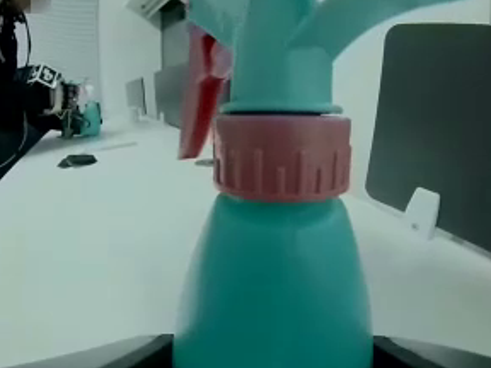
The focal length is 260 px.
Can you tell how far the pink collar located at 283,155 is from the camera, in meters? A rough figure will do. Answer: About 0.06 m
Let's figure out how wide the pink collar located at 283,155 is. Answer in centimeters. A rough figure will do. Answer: About 2 cm
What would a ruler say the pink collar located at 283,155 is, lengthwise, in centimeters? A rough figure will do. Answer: About 4 cm
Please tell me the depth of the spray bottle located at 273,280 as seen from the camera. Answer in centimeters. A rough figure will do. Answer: About 7 cm
